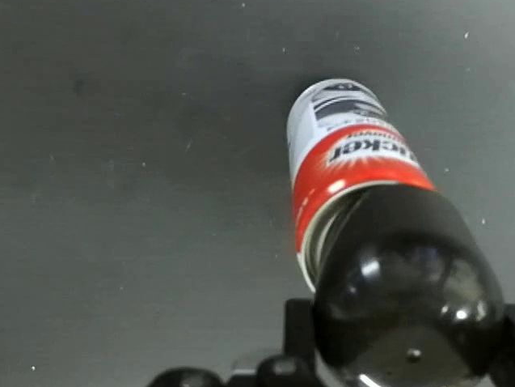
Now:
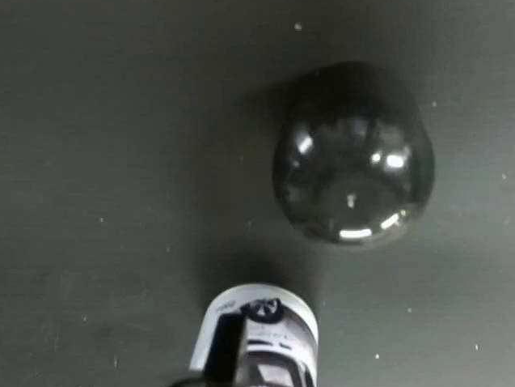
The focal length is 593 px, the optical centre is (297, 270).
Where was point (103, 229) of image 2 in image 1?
[240, 13]
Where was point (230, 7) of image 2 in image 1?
out of view
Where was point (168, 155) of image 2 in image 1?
out of view
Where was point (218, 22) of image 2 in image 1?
out of view
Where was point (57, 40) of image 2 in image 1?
out of view
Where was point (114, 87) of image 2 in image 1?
out of view
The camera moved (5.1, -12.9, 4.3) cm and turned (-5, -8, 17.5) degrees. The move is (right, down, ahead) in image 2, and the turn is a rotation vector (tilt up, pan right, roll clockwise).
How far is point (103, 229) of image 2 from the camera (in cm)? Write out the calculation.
In image 1: (240, 13)
Lens distortion: small
Without the rotation = (240, 13) rotated by (5, 8, -17.5) degrees = (236, -29)
Disparity in y = -29 - 229 = -258 px
Pixels from centre = -29 - 270 = -299 px
Depth = (focal length * move down - pixels from centre * move ahead) / disparity = (593 * (-12.9) - (-299) * 4.3) / (-258) = (-7649.7 - (-1285.7)) / (-258) = -6364 / (-258) = 24.7 cm
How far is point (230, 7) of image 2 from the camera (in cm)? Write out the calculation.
In image 1: out of view, so can't triangulate
Depth by eye ~ 19.6 cm
